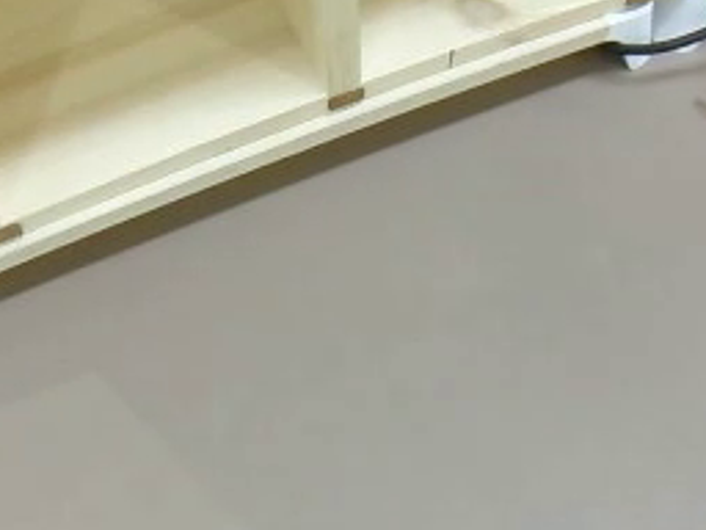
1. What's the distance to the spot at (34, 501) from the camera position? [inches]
19.6 inches
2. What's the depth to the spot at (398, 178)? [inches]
22.5 inches
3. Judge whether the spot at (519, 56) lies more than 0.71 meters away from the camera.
No
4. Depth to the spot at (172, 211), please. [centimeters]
56.4 centimeters
